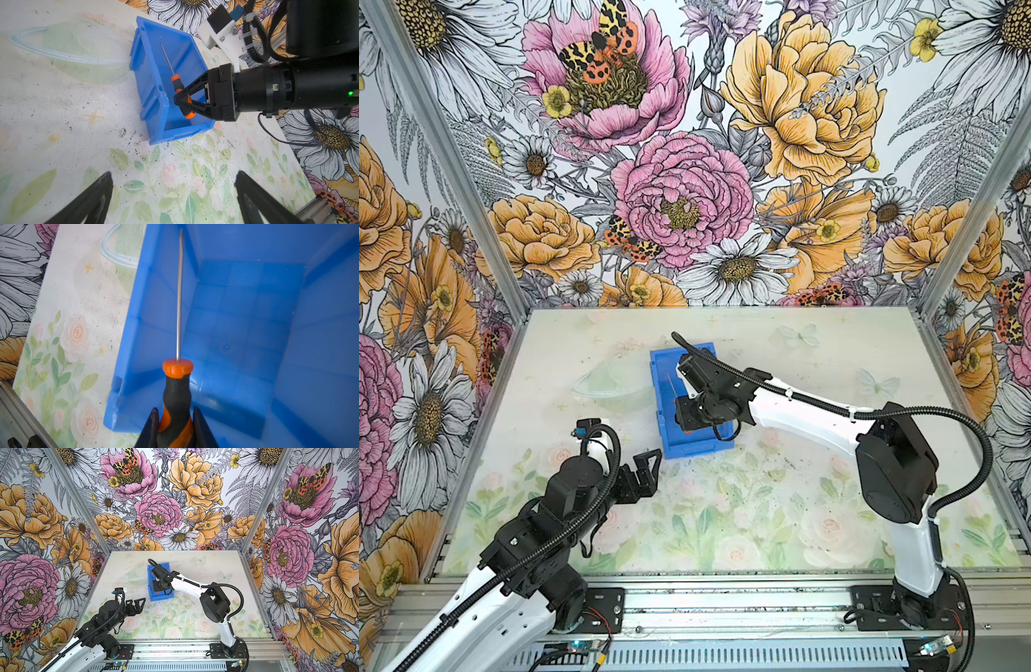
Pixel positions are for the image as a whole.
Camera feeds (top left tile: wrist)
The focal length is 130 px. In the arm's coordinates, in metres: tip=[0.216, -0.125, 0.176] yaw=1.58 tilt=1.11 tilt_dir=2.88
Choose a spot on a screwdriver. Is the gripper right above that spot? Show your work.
Screwdriver: pixel (175, 79)
Spot straight below the gripper: (128, 190)
Gap right in the picture ≈ 0.032 m
Gap up in the picture ≈ 0.162 m
Picture right, in the arm's axes = (cos(yaw), sin(yaw)) = (cos(1.58), sin(1.58)) = (-0.009, 1.000)
Picture up, in the arm's axes = (-sin(yaw), cos(yaw)) = (-1.000, -0.009)
Move = gap right * picture right + gap up * picture up = 0.032 * (-0.009, 1.000) + 0.162 * (-1.000, -0.009) = (-0.162, 0.031) m
Goal = tip + move = (0.216, -0.125) + (-0.162, 0.031) = (0.054, -0.094) m
Distance to move = sqrt((-0.162)^2 + 0.031^2) = 0.165 m
Lined up (within 0.02 m)? 0.165 >= 0.02, so no
